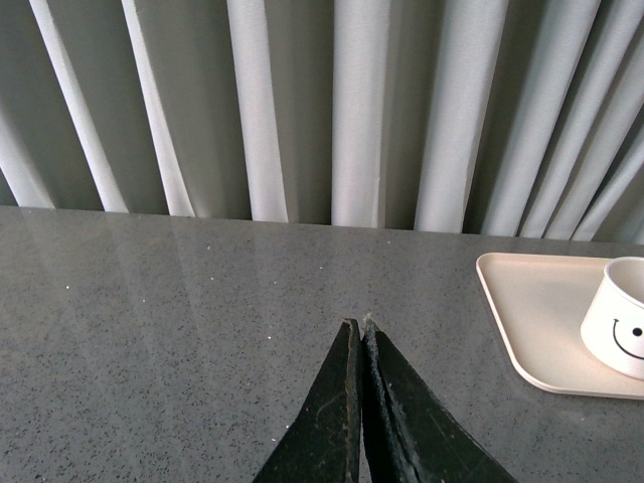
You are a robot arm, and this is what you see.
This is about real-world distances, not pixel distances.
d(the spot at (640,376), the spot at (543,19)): 15.6 in.
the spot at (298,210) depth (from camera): 25.7 in.
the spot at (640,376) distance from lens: 15.0 in.
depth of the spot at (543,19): 18.0 in.
